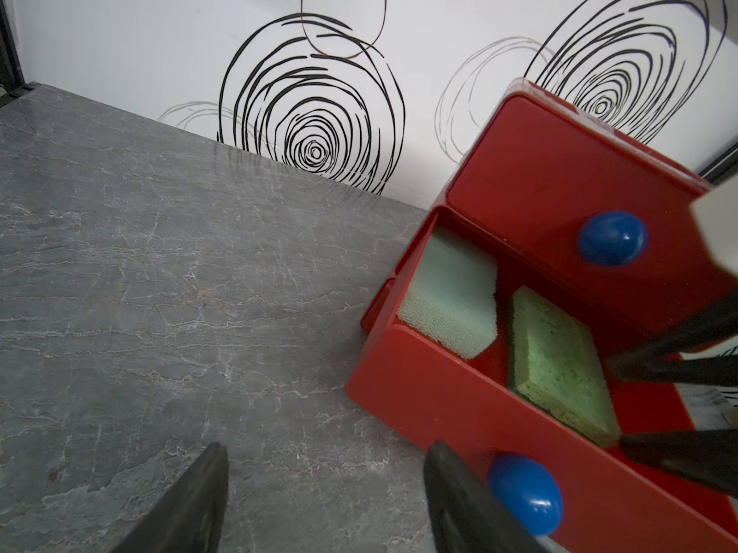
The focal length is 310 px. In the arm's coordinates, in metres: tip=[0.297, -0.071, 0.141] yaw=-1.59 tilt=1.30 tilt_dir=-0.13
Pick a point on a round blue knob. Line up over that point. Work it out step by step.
Round blue knob: at (611, 240)
Where the gripper would land: (237, 538)
Gap right in the picture ~ 0.151 m
Gap up in the picture ~ 0.106 m
Picture right, in the arm's axes = (cos(yaw), sin(yaw)) = (cos(-1.59), sin(-1.59)) = (-0.019, -1.000)
Picture up, in the arm's axes = (-sin(yaw), cos(yaw)) = (1.000, -0.019)
Move = gap right * picture right + gap up * picture up = 0.151 * (-0.019, -1.000) + 0.106 * (1.000, -0.019) = (0.103, -0.153) m
New position = tip + move = (0.297, -0.071) + (0.103, -0.153) = (0.400, -0.224) m
Distance to move = sqrt(0.103**2 + (-0.153)**2) = 0.184 m
Already lined up (within 0.02 m)? 0.184 >= 0.02, so no
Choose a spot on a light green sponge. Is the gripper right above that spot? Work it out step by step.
Light green sponge: at (449, 304)
Where the gripper would land: (237, 538)
Gap right in the picture ~ 0.108 m
Gap up in the picture ~ 0.117 m
Picture right, in the arm's axes = (cos(yaw), sin(yaw)) = (cos(-1.59), sin(-1.59)) = (-0.019, -1.000)
Picture up, in the arm's axes = (-sin(yaw), cos(yaw)) = (1.000, -0.019)
Move = gap right * picture right + gap up * picture up = 0.108 * (-0.019, -1.000) + 0.117 * (1.000, -0.019) = (0.115, -0.110) m
New position = tip + move = (0.297, -0.071) + (0.115, -0.110) = (0.412, -0.181) m
Distance to move = sqrt(0.115**2 + (-0.110)**2) = 0.159 m
Lined up (within 0.02 m)? 0.159 >= 0.02, so no
